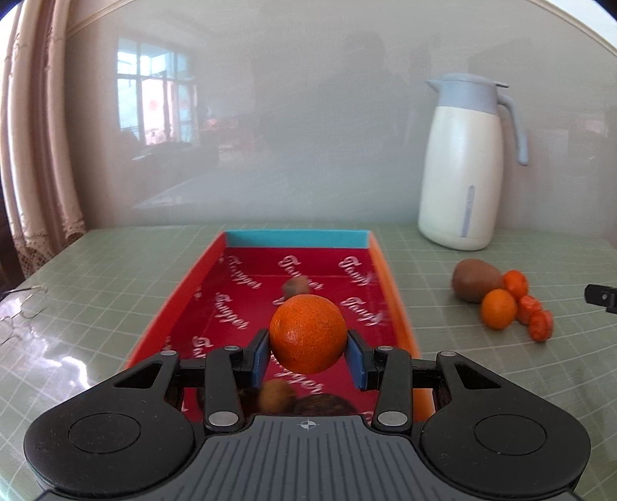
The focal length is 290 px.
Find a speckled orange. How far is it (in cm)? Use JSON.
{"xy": [307, 333], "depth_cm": 11.9}
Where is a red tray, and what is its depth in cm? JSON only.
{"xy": [390, 281], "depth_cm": 21.5}
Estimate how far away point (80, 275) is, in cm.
33.8
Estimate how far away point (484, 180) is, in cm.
33.6
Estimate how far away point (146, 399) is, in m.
0.06
